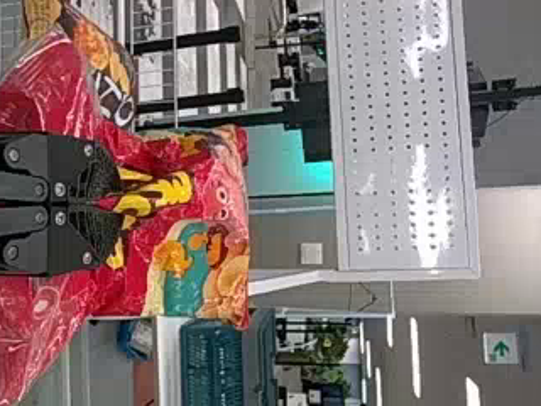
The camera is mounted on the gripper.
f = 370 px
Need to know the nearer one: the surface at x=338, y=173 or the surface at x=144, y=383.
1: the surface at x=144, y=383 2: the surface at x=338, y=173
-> 2: the surface at x=338, y=173
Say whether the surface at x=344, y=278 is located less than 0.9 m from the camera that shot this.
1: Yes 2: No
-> 1: Yes
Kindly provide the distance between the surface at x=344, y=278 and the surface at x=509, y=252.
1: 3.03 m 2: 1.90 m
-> 2: 1.90 m
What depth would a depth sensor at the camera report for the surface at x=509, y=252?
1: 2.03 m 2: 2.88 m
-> 1: 2.03 m
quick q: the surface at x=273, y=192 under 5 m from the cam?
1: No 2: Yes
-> 2: Yes
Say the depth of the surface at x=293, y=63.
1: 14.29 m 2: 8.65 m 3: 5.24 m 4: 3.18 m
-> 2: 8.65 m
